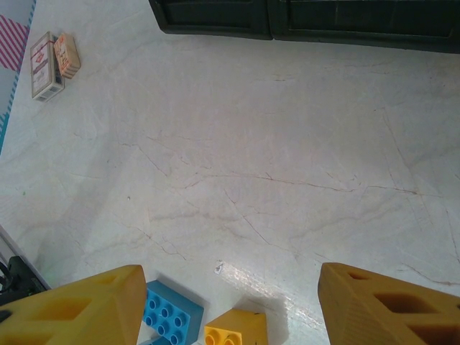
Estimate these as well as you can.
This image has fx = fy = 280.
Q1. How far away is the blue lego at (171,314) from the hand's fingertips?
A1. ~18.3cm

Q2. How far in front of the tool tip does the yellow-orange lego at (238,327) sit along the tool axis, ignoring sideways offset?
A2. ~6.1cm

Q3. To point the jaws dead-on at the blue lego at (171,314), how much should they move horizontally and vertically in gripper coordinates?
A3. 5.0cm left and 14.7cm down

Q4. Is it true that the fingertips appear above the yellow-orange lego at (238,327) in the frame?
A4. Yes

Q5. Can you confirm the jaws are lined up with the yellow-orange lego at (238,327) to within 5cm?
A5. No

